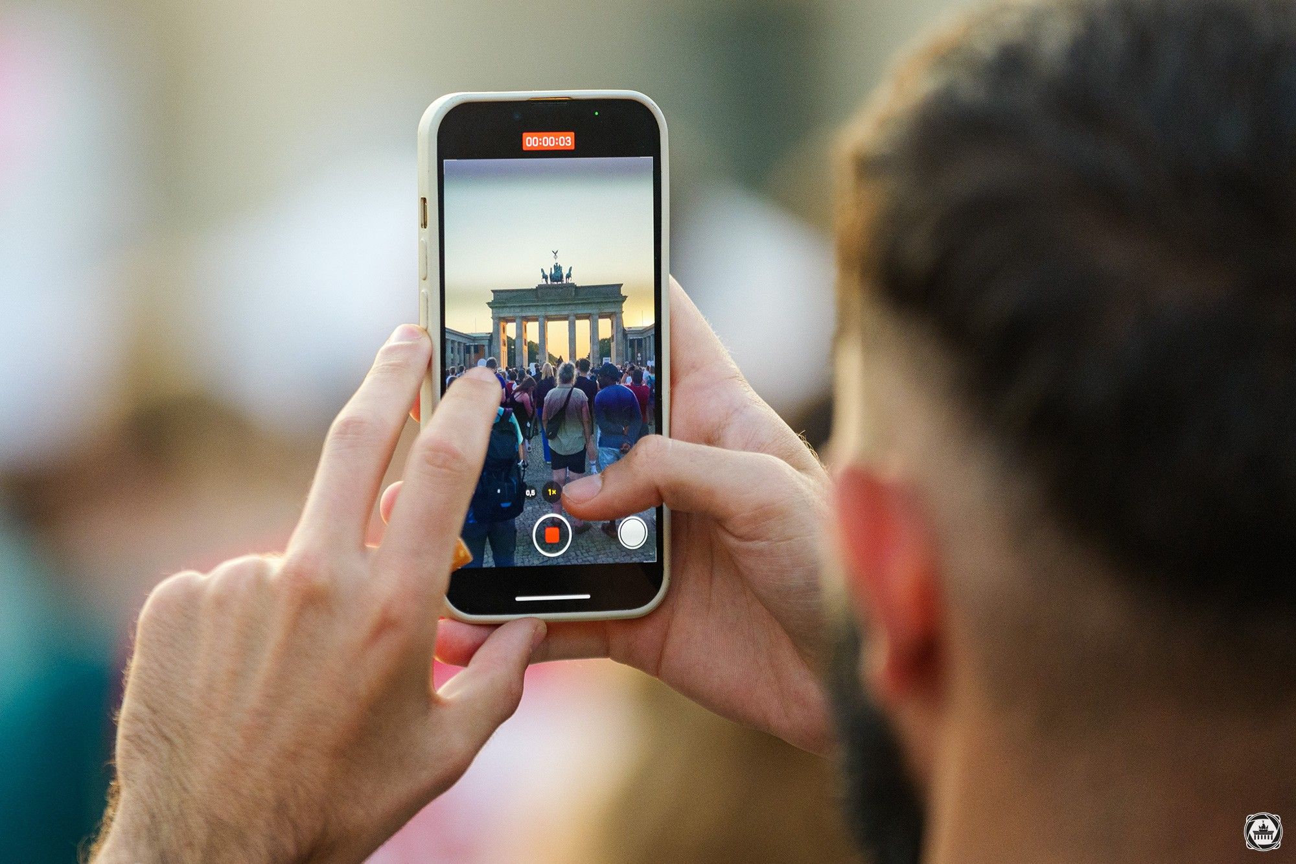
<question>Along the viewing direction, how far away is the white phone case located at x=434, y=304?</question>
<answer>42.2 cm</answer>
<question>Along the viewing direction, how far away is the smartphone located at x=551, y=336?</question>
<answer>42.3 cm</answer>
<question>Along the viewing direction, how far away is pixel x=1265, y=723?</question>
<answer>25.3 cm</answer>
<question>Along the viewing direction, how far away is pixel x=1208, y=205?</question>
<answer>24.4 cm</answer>
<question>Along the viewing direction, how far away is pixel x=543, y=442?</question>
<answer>42.9 cm</answer>
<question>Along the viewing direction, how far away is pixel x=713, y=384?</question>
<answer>44.3 cm</answer>
